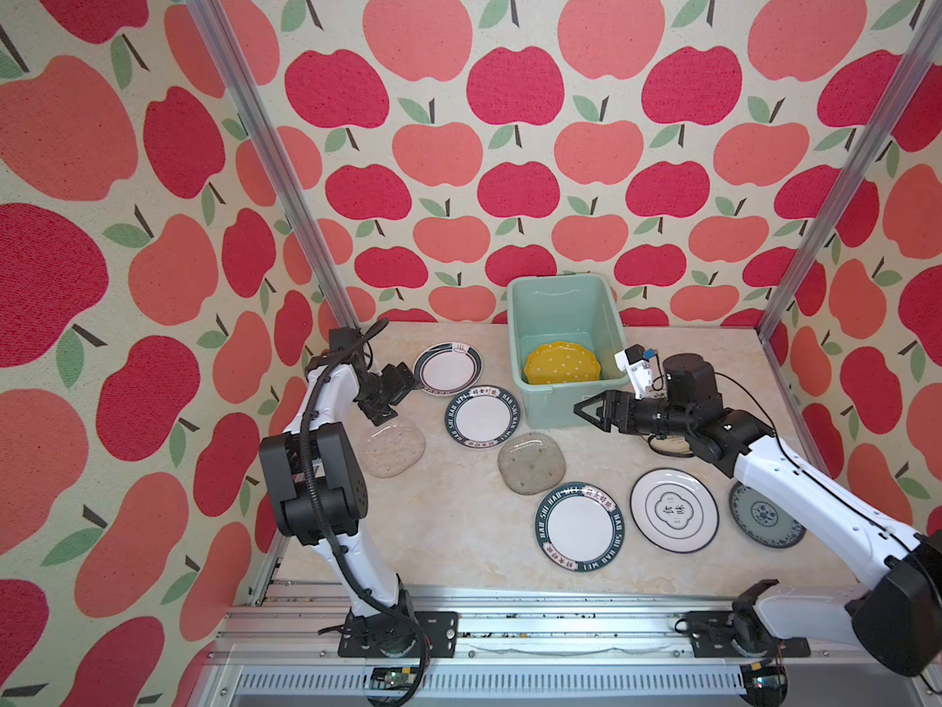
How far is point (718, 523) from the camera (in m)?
0.866
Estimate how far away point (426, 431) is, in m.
1.025
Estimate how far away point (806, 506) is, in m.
0.485
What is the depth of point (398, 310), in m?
1.227
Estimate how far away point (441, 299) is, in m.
1.200
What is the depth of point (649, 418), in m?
0.663
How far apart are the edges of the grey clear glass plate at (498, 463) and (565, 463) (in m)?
0.149
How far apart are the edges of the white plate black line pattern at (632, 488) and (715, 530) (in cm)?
17.8
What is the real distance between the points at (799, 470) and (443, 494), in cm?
68.3
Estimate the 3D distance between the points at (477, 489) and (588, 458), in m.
0.258
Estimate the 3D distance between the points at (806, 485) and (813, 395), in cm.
67.4
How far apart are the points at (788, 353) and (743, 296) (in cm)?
19.4
